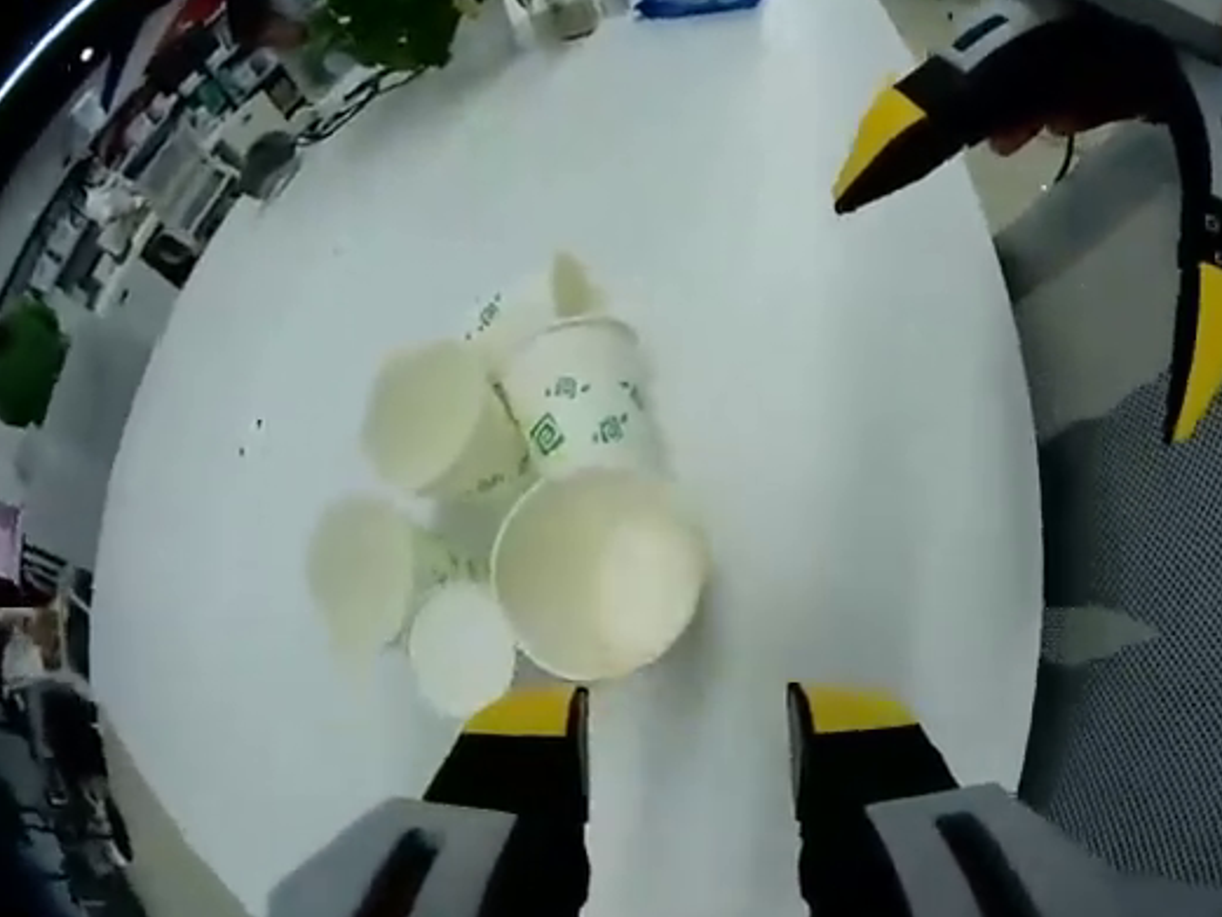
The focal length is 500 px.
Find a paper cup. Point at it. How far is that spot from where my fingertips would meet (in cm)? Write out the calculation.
Where the fingertips would meet: pixel (673, 647), depth ≈ 12.4 cm
Paper cup: pixel (601, 552), depth ≈ 17.0 cm
Forward = object depth - fingertip depth = 17.0 - 12.4 = 4.6 cm
Right of the fingertips ≈ -2.6 cm
Down from the fingertips ≈ -1.7 cm
Total distance = sqrt(forward^2 + right^2 + down^2) = sqrt(4.6^2 + (-2.6)^2 + (-1.7)^2) = 5.6 cm
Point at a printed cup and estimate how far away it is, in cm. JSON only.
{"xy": [376, 564], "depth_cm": 17.9}
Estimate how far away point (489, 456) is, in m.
0.21
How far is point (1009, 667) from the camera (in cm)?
19.8
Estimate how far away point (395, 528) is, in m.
0.18
